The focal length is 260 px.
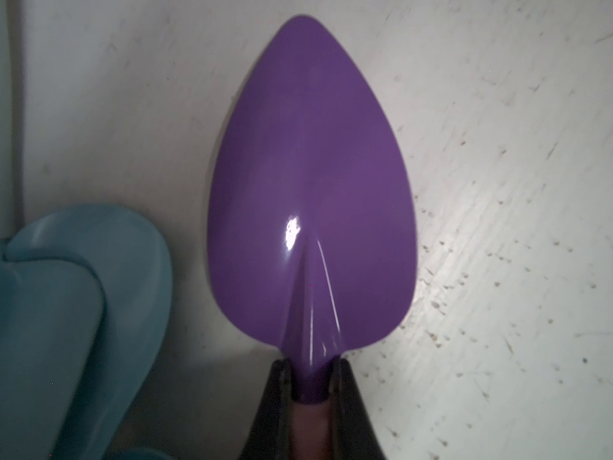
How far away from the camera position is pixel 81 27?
0.097 metres

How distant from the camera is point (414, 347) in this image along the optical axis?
0.096 metres

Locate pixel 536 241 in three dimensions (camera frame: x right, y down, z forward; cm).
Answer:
(8.2, 0.4, 9.1)

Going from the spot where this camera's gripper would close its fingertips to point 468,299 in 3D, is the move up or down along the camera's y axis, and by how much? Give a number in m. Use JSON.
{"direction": "up", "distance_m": 0.025}

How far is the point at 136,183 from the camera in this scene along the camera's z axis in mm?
100

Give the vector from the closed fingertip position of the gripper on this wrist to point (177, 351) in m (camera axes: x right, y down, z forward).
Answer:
(-0.052, -0.005, 0.006)

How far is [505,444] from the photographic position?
9.6cm

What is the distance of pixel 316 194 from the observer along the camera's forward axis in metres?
0.084

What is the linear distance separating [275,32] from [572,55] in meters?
0.104

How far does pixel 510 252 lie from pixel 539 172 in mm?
28

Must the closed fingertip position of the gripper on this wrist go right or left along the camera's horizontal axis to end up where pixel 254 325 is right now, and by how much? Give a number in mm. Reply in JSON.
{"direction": "left", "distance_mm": 20}

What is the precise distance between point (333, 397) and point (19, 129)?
0.480 ft

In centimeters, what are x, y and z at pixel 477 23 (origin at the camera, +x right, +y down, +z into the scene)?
(5.9, -6.7, 8.7)

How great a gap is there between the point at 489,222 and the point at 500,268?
1.6 cm

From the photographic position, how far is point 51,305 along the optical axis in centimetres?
9.6

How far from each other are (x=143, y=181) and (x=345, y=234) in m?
0.078

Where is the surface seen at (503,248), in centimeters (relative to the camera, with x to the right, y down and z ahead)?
(7.1, 0.6, 9.2)

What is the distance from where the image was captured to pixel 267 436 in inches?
2.47

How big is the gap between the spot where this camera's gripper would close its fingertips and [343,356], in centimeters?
1.3

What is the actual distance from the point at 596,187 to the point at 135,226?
0.541 feet

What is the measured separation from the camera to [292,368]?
8.8 centimetres

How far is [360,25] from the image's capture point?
9.0 cm
